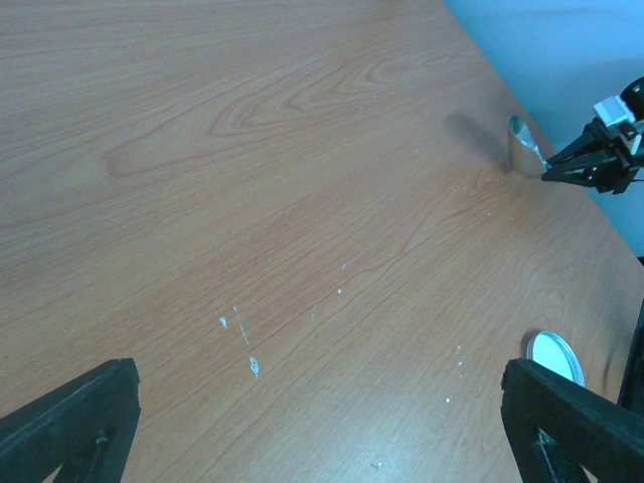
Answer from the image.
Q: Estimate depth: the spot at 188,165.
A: The depth is 0.319 m.
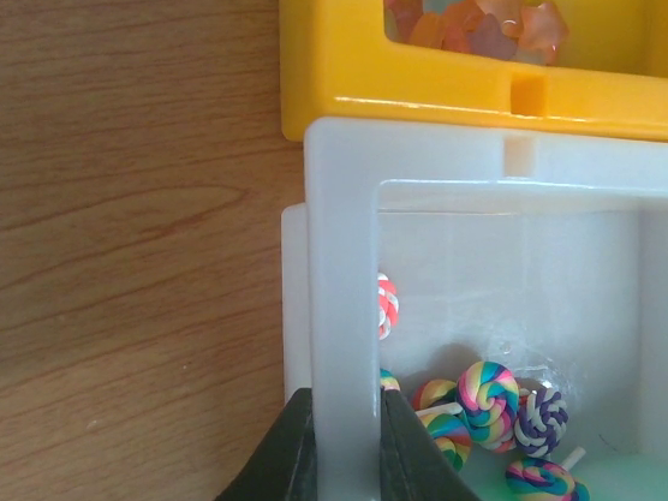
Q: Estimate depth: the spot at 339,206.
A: The depth is 0.076 m.
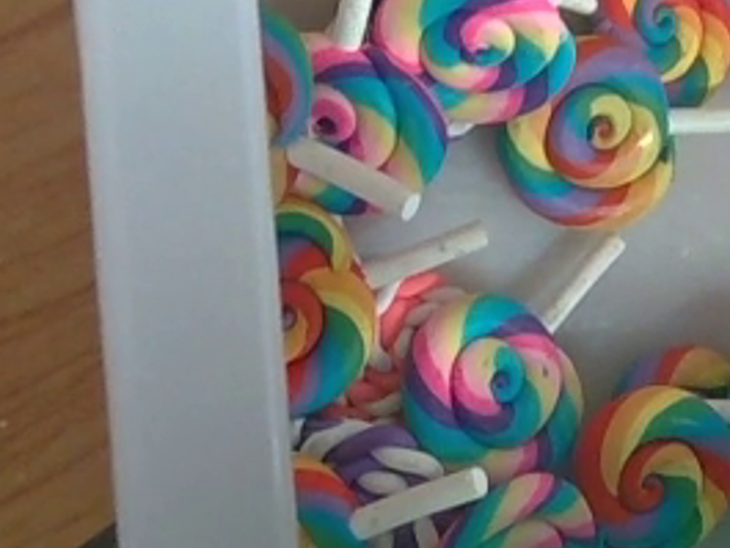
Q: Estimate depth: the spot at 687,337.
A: The depth is 0.162 m.
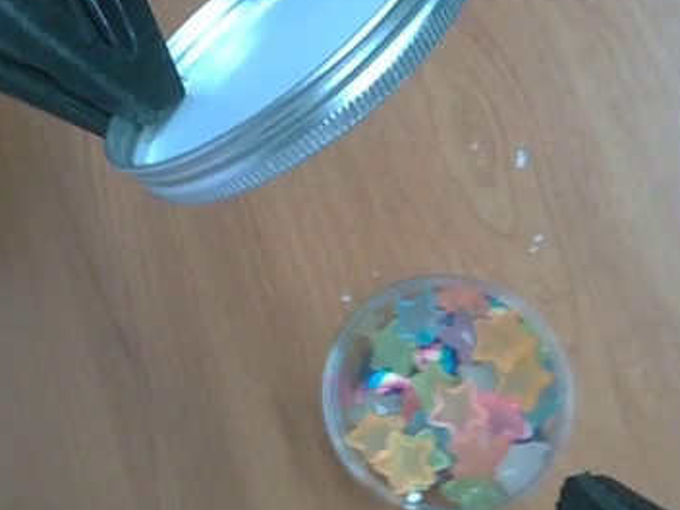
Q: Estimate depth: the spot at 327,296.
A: The depth is 0.338 m.
